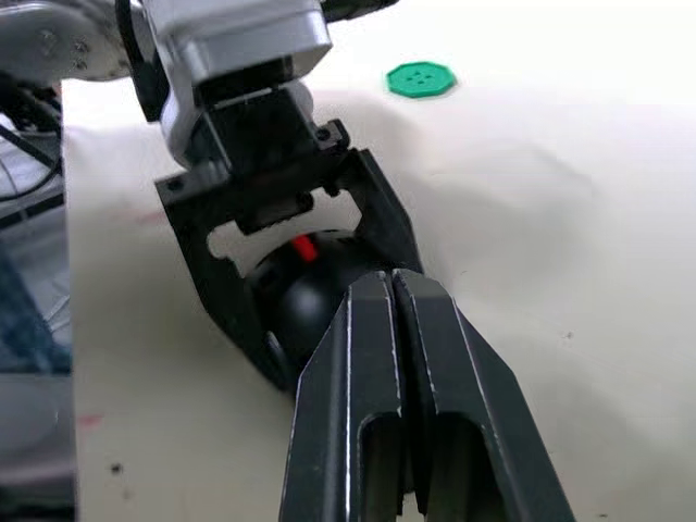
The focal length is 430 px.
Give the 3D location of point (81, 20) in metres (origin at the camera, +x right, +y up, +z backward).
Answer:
(-0.116, 0.102, -0.184)

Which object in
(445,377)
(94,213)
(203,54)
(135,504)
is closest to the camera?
(445,377)

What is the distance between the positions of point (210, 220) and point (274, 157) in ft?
0.117

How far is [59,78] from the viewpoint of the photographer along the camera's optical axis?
207mm

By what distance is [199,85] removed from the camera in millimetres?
119

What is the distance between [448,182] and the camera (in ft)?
0.797

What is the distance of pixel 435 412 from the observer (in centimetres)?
5.7

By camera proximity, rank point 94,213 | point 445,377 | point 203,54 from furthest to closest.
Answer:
point 94,213 → point 203,54 → point 445,377

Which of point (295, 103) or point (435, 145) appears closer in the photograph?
point (295, 103)

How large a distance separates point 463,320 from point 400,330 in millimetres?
11

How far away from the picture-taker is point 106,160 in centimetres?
29.9

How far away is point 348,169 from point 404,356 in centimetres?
12.8

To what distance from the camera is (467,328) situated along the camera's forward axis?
69mm

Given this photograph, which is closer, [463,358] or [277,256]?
[463,358]

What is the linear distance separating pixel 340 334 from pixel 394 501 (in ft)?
0.084

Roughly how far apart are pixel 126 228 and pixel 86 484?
140 mm

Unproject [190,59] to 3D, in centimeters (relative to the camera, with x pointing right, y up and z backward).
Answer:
(-4.1, 5.1, -11.2)

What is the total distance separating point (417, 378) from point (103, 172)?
0.296m

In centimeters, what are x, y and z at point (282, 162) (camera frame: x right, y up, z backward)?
(-2.4, 3.4, -15.8)

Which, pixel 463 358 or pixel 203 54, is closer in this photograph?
pixel 463 358

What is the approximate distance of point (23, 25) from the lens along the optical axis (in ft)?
0.597

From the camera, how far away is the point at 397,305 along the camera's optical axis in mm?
82

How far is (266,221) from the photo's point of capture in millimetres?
193
